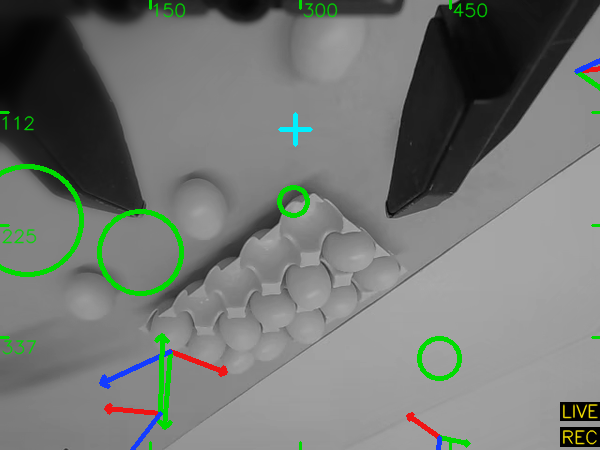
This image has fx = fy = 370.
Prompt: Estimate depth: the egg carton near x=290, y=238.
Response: 29.4 cm.

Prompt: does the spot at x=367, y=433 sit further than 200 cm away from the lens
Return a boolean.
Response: False

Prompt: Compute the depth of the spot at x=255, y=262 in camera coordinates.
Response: 31.0 cm.

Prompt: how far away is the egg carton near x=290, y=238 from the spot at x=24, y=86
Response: 23.9 cm.

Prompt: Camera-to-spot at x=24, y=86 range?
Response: 6.0 cm.

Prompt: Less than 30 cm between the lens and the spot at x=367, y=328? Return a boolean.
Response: False

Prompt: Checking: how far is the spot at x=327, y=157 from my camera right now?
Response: 27.2 cm.

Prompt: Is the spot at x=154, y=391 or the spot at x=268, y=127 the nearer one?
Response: The spot at x=268, y=127.

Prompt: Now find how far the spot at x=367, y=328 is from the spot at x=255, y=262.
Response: 21.4 cm.

